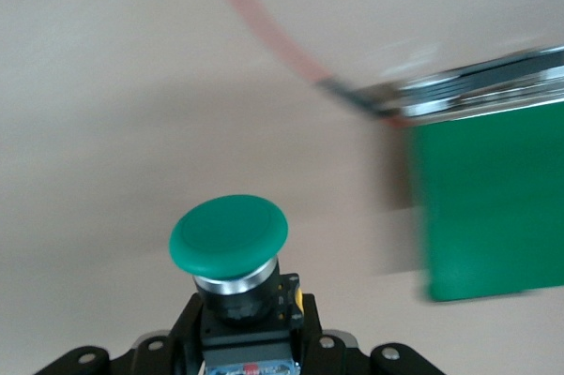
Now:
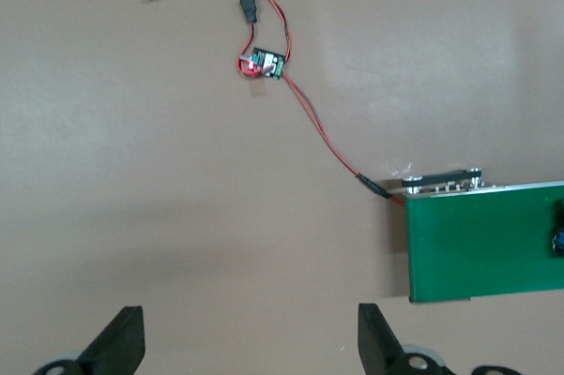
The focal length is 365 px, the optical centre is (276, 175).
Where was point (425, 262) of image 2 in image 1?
[445, 238]
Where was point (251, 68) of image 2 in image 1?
out of view
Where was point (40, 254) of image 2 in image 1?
out of view
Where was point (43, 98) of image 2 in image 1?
out of view
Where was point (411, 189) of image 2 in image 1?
[417, 106]
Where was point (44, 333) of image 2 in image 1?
out of view
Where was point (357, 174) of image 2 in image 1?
[316, 81]
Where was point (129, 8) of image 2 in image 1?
out of view
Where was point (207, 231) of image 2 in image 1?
[82, 200]
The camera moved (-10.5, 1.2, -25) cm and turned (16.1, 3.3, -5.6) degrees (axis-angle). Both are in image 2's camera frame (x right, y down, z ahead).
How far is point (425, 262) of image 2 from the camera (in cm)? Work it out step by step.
In image 1: (445, 238)
Lens distortion: small
With the camera's turn undone = (445, 238) rotated by (-16.1, -3.3, 5.6) degrees = (423, 366)
Shift in y = 366 - 262 = 104 px
Pixels from centre = 366 - 175 = 191 px
Depth = (focal length * move down - pixels from centre * move ahead) / shift = (365 * 1.2 - 191 * (-25)) / 104 = (438 - (-4775)) / 104 = 5213 / 104 = 50.1 cm
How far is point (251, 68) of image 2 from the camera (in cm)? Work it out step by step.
In image 1: out of view, so can't triangulate
Depth ≈ 53.3 cm
